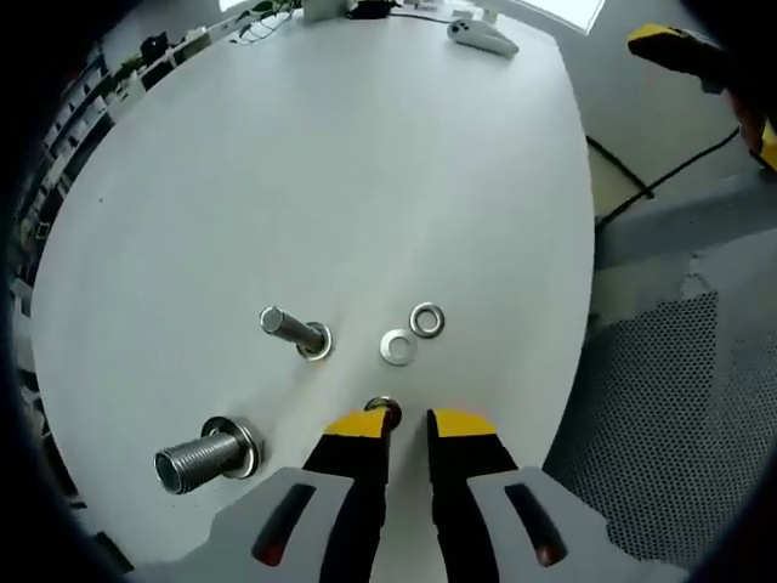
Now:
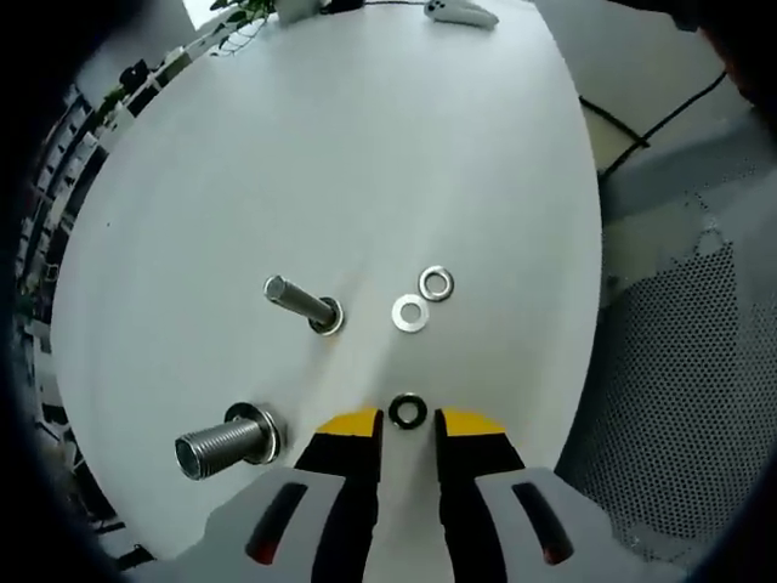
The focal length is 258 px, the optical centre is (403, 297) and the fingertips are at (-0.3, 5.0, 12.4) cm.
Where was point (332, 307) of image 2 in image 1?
[321, 334]
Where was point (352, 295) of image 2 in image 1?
[340, 323]
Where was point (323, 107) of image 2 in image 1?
[333, 116]
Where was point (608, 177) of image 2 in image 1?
[606, 225]
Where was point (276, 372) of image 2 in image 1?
[257, 388]
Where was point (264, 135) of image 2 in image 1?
[270, 136]
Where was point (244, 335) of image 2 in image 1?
[227, 347]
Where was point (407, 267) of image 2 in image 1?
[396, 299]
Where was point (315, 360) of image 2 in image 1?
[299, 381]
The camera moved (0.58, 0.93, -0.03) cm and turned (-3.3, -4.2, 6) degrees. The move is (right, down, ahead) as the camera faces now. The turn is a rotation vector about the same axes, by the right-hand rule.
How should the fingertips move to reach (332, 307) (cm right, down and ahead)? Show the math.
Same point in image 1: (321, 334)
Lens distortion: small
Without the rotation = (321, 334) rotated by (3.3, 4.2, -6) degrees = (345, 326)
Disparity in y = 326 - 307 = 19 px
Pixels from centre = 326 - 297 = 29 px
Depth = (focal length · move down - pixels from centre · move ahead) / disparity = (258 · 0.93 - 29 · (-0.03)) / 19 = (239.94 - (-0.87)) / 19 = 240.81 / 19 = 12.7 cm
Right of the camera = (x - centre x) · depth / focal length = (332 - 403) · 12.7 / 258 = -3.5 cm
Down from the camera = (y - centre y) · depth / focal length = (307 - 297) · 12.7 / 258 = 0.5 cm
Offset = (right, down, depth) - fingertips = (-3.5, 0.5, 12.7) - (-0.3, 5.0, 12.4) = (-3.2, -4.5, 0.3) cm
Is that point where the fingertips would close? no
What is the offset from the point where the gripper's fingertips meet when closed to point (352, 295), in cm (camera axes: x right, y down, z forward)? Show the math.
Same point in image 1: (340, 323)
Lens distortion: small
Without the rotation = (340, 323) rotated by (3.3, 4.2, -6) degrees = (362, 313)
Disparity in y = 313 - 295 = 18 px
Pixels from centre = 313 - 297 = 16 px
Depth = (focal length · move down - pixels from centre · move ahead) / disparity = (258 · 0.93 - 16 · (-0.03)) / 18 = (239.94 - (-0.48)) / 18 = 240.42 / 18 = 13.4 cm
Right of the camera = (x - centre x) · depth / focal length = (352 - 403) · 13.4 / 258 = -2.6 cm
Down from the camera = (y - centre y) · depth / focal length = (295 - 297) · 13.4 / 258 = -0.1 cm
Offset = (right, down, depth) - fingertips = (-2.6, -0.1, 13.4) - (-0.3, 5.0, 12.4) = (-2.3, -5.1, 1.0) cm
Is that point where the fingertips would close? no
